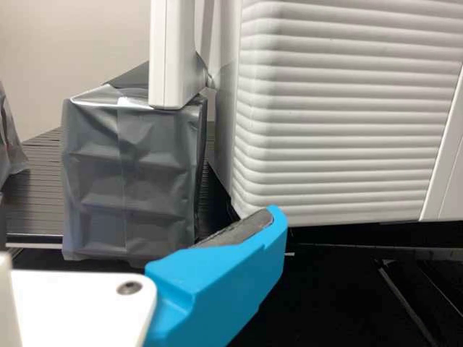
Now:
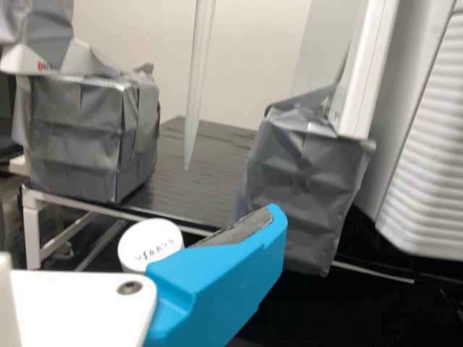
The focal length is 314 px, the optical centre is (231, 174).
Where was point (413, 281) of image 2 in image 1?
[293, 254]
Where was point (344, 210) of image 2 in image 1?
[189, 191]
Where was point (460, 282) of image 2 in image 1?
[340, 245]
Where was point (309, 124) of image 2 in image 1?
[120, 98]
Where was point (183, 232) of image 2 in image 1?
[32, 250]
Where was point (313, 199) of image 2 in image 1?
[150, 186]
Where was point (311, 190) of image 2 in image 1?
[144, 176]
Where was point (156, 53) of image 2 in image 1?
[45, 52]
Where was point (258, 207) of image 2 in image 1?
[92, 206]
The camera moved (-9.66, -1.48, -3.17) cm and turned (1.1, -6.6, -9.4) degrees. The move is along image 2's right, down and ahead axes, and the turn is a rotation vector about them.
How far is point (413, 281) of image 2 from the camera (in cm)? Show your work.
In image 1: (293, 254)
Lens distortion: small
Without the rotation = (293, 254) rotated by (-1.1, 6.6, 9.4) degrees = (317, 275)
Shift in x = 317 - 413 = -96 px
Pixels from centre = 317 - 231 = 86 px
Depth = (focal length * move right - pixels from centre * move ahead) / shift = (314 * (-9.66) - 86 * (-3.17)) / (-96) = (-3033.24 - (-272.62)) / (-96) = -2760.62 / (-96) = 28.8 cm
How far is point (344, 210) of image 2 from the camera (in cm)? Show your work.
In image 1: (189, 191)
Lens distortion: small
Without the rotation = (189, 191) rotated by (-1.1, 6.6, 9.4) degrees = (223, 193)
Shift in x = 223 - 344 = -121 px
Pixels from centre = 223 - 231 = -8 px
Depth = (focal length * move right - pixels from centre * move ahead) / shift = (314 * (-9.66) - (-8) * (-3.17)) / (-121) = (-3033.24 - 25.36) / (-121) = -3058.6 / (-121) = 25.3 cm
